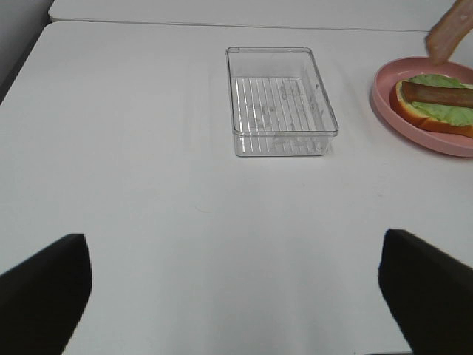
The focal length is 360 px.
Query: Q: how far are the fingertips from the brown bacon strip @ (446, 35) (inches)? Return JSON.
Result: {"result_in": 17.4}
